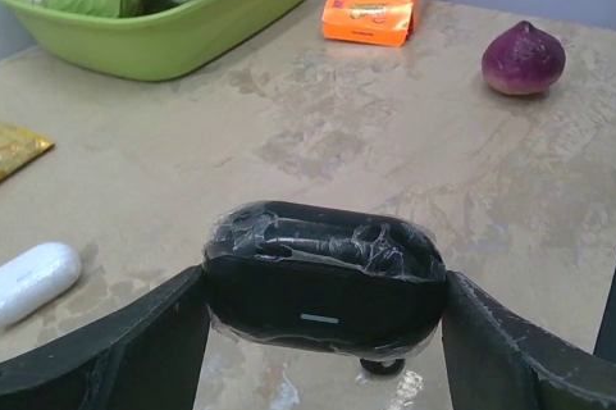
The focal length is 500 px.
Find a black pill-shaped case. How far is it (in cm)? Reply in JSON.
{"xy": [324, 277], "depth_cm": 12.6}
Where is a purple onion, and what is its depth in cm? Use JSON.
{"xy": [523, 58], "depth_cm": 44.8}
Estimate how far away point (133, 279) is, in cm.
33.9
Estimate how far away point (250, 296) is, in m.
0.128
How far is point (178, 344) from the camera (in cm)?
12.2
